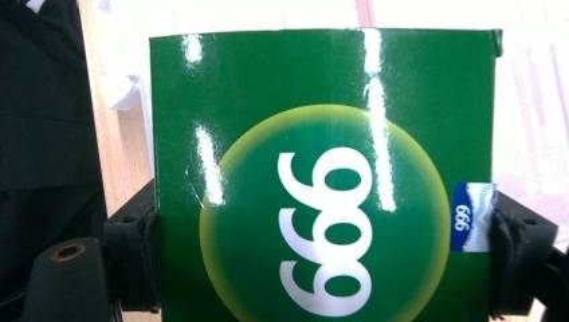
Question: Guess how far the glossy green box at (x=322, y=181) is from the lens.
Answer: roughly 6.5 cm

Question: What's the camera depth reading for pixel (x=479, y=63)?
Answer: roughly 6.3 cm

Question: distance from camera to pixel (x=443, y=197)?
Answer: roughly 6.6 cm

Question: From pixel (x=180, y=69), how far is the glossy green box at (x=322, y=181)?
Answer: roughly 4.0 cm

